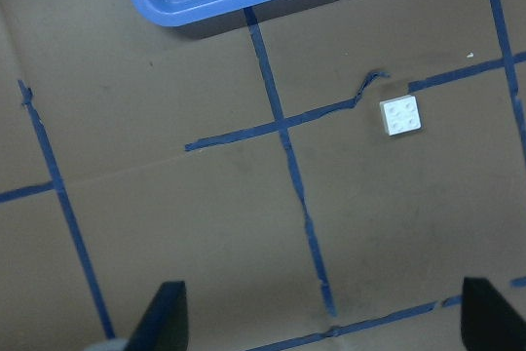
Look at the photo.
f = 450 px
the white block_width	3.5 centimeters
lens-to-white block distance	44.4 centimeters
